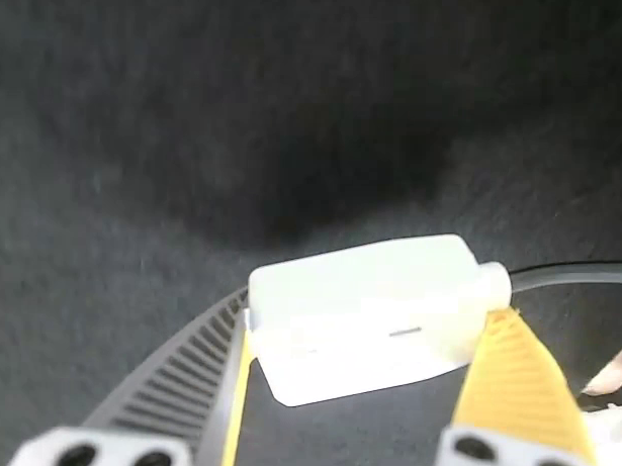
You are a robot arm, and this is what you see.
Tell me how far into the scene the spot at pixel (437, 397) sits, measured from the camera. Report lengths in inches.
7.3
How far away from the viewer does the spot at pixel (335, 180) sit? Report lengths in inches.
4.9
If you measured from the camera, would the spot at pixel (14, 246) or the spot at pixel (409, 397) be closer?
spot at pixel (14, 246)
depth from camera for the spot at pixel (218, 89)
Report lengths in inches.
4.2
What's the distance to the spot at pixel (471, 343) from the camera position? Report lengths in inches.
4.5
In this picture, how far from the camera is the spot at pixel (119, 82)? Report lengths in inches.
4.0
